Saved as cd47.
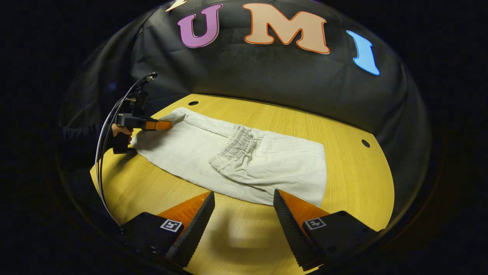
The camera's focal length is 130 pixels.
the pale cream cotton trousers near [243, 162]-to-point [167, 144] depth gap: 7cm.
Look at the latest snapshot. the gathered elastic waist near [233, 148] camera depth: 28cm.
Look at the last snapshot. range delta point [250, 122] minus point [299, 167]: 20cm.
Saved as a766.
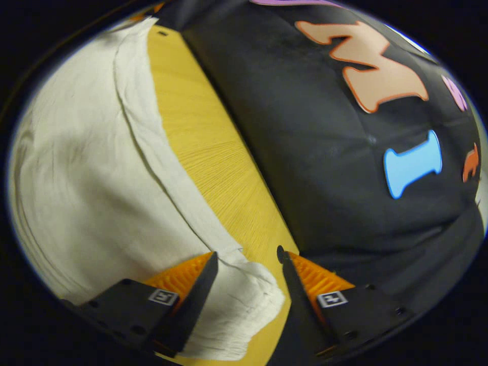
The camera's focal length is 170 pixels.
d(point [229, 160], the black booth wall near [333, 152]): 26cm.
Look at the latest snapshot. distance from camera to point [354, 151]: 34cm.
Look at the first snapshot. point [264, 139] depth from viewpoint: 36cm.
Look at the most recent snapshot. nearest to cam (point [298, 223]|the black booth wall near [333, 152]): The black booth wall near [333, 152].
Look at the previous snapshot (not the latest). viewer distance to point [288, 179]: 23cm.
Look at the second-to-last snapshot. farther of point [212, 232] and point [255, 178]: Point [255, 178].
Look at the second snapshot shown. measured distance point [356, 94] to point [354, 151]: 17cm.
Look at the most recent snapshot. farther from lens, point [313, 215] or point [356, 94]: Point [313, 215].
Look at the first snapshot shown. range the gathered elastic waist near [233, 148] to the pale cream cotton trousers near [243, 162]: 4cm.
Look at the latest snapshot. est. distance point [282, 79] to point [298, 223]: 49cm.
